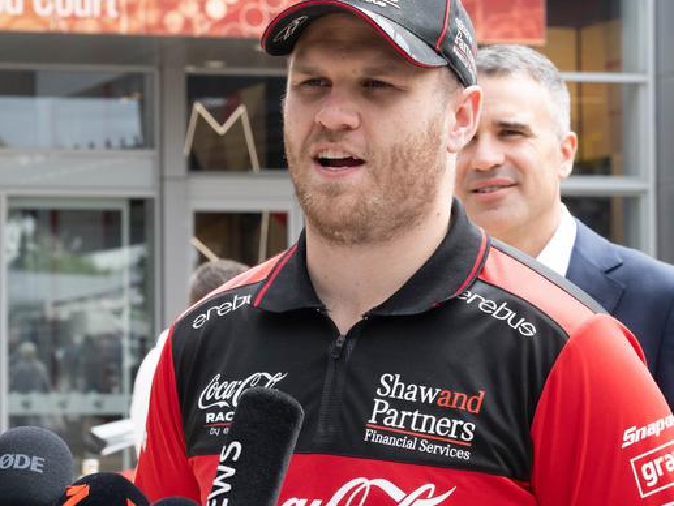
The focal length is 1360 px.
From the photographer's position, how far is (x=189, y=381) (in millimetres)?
2243

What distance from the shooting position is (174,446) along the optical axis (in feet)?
7.49

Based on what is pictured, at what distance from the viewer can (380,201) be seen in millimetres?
2029

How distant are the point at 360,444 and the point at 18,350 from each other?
10474 mm

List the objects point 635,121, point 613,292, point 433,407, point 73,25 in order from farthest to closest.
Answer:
point 635,121
point 73,25
point 613,292
point 433,407

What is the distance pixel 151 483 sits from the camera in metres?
2.30

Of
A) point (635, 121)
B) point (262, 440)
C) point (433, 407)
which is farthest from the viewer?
point (635, 121)

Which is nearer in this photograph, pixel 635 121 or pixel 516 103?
pixel 516 103

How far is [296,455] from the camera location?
203 cm

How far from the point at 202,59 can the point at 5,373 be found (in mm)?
3275

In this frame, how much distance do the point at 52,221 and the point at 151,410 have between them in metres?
10.0

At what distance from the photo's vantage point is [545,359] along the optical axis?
6.44 ft

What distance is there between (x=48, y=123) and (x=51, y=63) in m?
0.54

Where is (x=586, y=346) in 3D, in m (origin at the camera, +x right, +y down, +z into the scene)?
(0.36, 0.13, 1.96)

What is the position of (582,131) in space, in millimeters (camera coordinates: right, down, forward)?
(2405, -1196, 13308)

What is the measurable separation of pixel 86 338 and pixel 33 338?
469 millimetres

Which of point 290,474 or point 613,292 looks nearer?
point 290,474

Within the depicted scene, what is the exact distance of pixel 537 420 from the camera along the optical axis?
1.94 m

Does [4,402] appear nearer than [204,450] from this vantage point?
No

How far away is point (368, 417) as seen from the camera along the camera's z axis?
2008 millimetres

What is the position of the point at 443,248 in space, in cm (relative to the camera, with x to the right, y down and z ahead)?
(17, -1, 214)

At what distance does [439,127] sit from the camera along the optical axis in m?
2.06

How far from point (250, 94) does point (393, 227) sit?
1056cm
